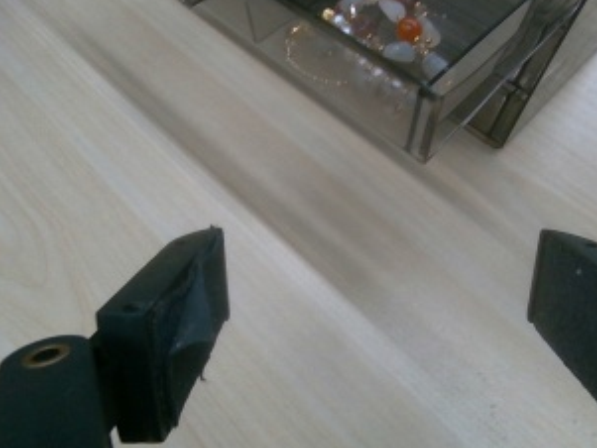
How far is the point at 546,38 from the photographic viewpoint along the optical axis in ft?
0.49

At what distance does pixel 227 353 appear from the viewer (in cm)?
17.3

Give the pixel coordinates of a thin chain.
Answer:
(318, 80)

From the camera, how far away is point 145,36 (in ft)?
0.86

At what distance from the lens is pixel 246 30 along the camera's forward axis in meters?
0.16

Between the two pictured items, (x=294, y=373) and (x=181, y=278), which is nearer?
(x=181, y=278)

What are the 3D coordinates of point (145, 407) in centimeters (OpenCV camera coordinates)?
(-2.4, 2.9, 7.0)

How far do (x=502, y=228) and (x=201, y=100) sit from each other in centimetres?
16.8

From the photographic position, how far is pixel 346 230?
19.5 centimetres

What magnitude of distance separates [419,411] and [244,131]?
154 mm

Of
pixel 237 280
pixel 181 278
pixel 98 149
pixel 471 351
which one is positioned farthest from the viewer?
pixel 98 149

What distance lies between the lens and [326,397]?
0.534ft

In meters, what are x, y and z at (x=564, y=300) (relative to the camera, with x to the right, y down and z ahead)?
(0.054, 0.016, 0.083)

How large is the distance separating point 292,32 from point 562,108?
170mm

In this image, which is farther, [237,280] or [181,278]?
[237,280]

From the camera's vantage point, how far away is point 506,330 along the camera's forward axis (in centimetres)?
17.0

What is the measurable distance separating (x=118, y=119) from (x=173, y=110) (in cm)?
2.9

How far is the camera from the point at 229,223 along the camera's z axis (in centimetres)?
20.1
